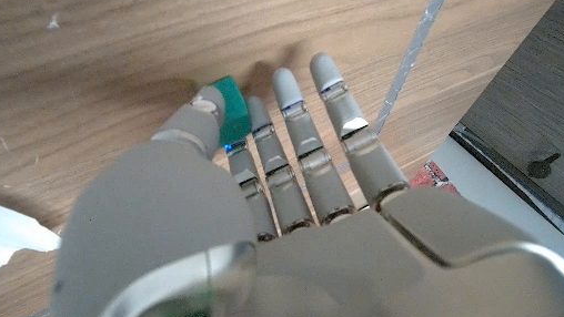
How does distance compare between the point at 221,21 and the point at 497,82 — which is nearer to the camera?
the point at 221,21

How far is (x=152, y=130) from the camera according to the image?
5.99 inches

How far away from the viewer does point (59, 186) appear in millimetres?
145

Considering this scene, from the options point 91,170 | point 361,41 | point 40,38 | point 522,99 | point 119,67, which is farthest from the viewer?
point 522,99

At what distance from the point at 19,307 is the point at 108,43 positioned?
0.242m

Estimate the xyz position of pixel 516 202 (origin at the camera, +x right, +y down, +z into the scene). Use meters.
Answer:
(1.267, 0.223, 1.402)

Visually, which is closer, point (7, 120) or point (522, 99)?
point (7, 120)

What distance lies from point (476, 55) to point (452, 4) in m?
0.118

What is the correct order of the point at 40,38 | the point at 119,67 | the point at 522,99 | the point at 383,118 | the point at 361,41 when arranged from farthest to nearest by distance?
the point at 522,99, the point at 383,118, the point at 361,41, the point at 119,67, the point at 40,38

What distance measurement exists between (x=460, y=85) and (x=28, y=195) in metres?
0.441

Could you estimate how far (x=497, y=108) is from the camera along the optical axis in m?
1.285

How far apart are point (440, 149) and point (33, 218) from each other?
5.754 feet

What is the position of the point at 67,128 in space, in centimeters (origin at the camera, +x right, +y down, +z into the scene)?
(-11.4, -1.5, 12.5)

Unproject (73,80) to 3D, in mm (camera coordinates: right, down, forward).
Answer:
(-99, -34, 113)

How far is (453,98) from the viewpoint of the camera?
0.355 meters

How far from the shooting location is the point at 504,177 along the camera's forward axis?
142.5 centimetres

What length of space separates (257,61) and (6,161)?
0.144 metres

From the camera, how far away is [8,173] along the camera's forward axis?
0.125 m

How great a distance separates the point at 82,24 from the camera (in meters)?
0.103

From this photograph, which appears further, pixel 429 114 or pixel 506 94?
pixel 506 94

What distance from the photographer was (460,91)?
0.349m

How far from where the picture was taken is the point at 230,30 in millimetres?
138

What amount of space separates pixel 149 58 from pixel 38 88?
49 millimetres
